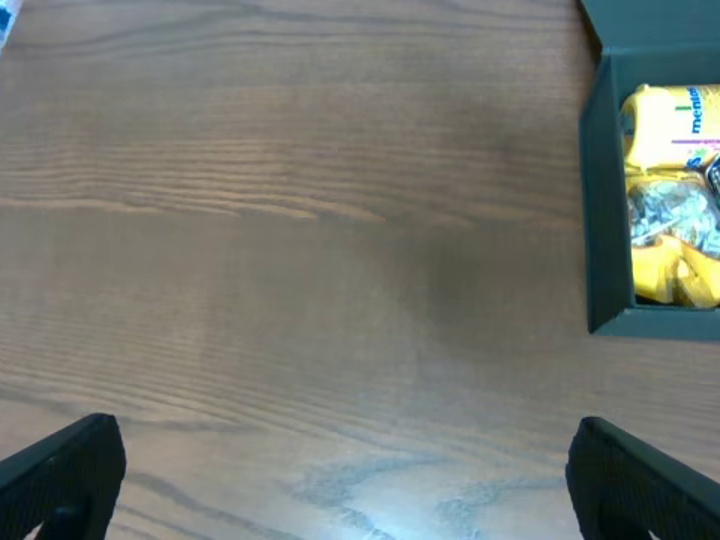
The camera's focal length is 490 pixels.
From the lens, the surface at column 65, row 287 is about 45.8 cm away.
The surface at column 537, row 188 has a depth from the camera of 39.8 cm.
Between the surface at column 72, row 129 and the surface at column 191, row 260, the one closer to the camera is the surface at column 191, row 260.
The camera is separated from the surface at column 471, row 195 by 40.7 cm.
Subtracting the depth of the surface at column 576, row 126 from that of the surface at column 135, row 191 gives 6.9 cm.
Going straight from the surface at column 135, row 191 to the surface at column 471, row 195 covers 32.5 cm.
